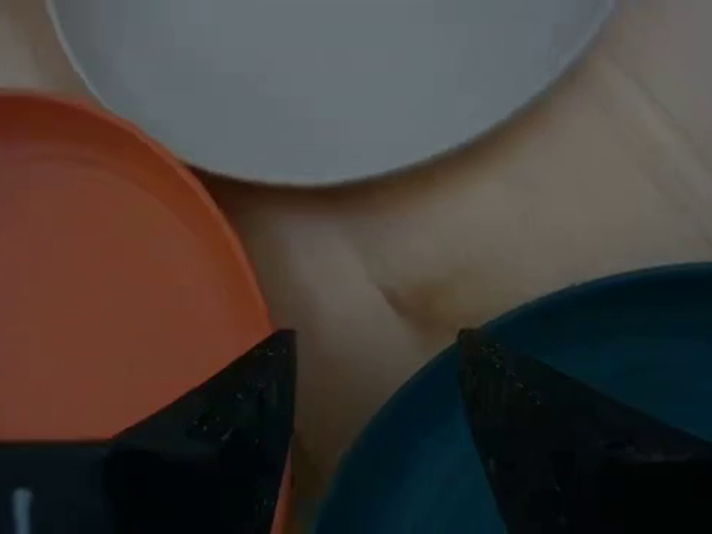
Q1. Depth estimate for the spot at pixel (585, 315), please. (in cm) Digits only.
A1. 13.1

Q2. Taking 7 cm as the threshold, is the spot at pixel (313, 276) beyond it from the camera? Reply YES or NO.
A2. YES

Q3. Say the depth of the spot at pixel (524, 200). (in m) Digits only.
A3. 0.143

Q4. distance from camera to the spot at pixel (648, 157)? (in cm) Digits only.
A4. 14.0

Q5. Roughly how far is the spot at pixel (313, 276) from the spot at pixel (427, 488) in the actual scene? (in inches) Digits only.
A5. 2.7

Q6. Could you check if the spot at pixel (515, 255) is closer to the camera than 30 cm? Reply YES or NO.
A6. YES

